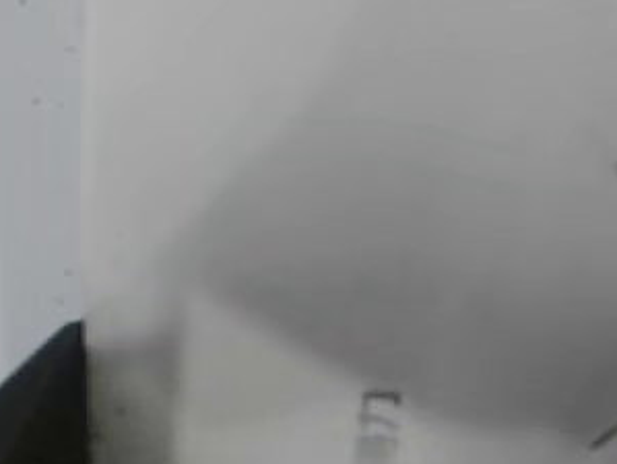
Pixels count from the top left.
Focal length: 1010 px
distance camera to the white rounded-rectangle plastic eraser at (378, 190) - 10.2 cm
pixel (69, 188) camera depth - 14.4 cm
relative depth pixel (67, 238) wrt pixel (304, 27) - 4.5 cm
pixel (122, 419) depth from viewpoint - 10.7 cm
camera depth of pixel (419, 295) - 10.3 cm
